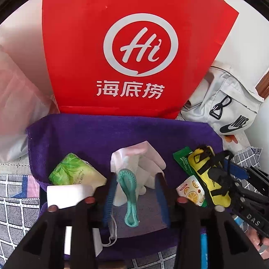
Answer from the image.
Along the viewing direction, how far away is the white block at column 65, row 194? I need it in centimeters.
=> 10.2 cm.
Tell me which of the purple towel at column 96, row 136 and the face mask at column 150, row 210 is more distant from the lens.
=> The purple towel.
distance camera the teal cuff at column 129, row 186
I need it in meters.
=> 0.122 m.
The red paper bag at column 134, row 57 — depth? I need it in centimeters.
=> 12.9 cm.
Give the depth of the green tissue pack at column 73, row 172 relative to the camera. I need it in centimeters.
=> 15.0 cm.
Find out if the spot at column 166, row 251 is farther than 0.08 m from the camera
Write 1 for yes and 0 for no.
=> 1
